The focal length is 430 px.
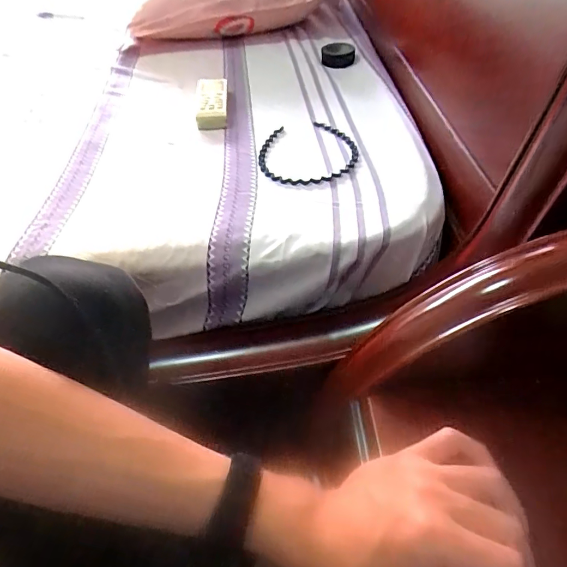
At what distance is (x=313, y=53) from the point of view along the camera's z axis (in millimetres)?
805

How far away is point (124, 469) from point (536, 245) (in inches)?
11.92

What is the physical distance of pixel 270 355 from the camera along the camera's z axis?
45.8cm

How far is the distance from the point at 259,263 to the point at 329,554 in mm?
248

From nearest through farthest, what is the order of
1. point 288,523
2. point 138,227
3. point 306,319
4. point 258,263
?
point 288,523, point 258,263, point 306,319, point 138,227

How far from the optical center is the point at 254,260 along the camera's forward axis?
1.360 feet

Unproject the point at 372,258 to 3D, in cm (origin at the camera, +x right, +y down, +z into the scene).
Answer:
(9.0, -2.5, 43.3)

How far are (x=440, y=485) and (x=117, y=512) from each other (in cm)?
19.1

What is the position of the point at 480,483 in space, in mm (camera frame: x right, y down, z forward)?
(117, 118, 253)

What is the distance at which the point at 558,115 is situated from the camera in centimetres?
31.5

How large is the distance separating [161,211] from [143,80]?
237 millimetres

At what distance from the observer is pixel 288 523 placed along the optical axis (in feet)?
0.883

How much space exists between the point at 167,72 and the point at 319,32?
0.343 metres

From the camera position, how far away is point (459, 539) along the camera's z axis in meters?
0.223

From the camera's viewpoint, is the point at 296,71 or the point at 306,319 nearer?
the point at 306,319

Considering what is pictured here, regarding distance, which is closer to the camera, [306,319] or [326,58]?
[306,319]

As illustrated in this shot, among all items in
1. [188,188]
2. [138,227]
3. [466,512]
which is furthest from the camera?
[138,227]

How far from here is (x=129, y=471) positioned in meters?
0.250

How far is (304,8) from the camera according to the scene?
2.913 ft

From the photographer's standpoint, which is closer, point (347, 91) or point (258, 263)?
point (258, 263)

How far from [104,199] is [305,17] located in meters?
0.567

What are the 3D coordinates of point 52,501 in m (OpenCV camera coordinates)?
(-0.133, 0.125, 0.246)

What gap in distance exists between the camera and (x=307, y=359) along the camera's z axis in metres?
0.443
